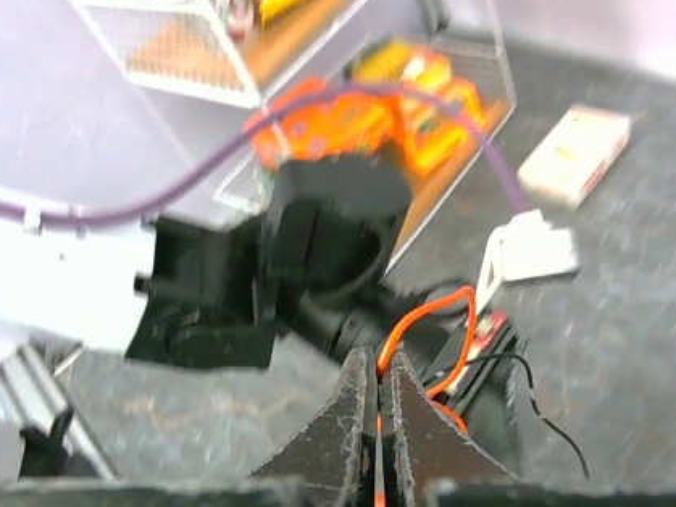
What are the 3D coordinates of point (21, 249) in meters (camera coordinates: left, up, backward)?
(0.151, 0.001, -0.314)

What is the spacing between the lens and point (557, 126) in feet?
2.174

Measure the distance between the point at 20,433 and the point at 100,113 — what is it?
382 millimetres

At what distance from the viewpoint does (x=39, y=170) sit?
2.347ft

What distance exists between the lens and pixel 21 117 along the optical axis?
0.683m

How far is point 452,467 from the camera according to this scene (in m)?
0.080

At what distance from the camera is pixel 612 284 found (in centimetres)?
54.3

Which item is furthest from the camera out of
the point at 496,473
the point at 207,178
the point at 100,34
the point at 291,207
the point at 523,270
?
the point at 207,178

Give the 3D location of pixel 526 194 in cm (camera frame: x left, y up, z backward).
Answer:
(-19.7, 6.1, -64.9)

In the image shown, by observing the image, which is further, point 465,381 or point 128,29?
point 128,29

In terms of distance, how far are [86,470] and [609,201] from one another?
57.1 centimetres

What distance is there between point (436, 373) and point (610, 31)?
0.597m

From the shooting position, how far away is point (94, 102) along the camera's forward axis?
2.369ft

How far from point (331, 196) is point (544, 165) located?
15.14 inches

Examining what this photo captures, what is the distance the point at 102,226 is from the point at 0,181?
430mm

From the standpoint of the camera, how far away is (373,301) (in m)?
0.359

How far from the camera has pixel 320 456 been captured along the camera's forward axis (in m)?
0.086

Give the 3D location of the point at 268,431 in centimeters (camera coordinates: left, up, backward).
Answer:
(6.3, -16.4, -57.8)

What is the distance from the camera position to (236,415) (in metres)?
0.603

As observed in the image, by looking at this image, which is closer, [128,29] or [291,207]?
[291,207]

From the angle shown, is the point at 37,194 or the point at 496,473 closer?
the point at 496,473

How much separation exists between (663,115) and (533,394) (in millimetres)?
357

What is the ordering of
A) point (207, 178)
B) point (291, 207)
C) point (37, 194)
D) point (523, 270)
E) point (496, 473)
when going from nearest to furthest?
point (496, 473) < point (291, 207) < point (523, 270) < point (37, 194) < point (207, 178)
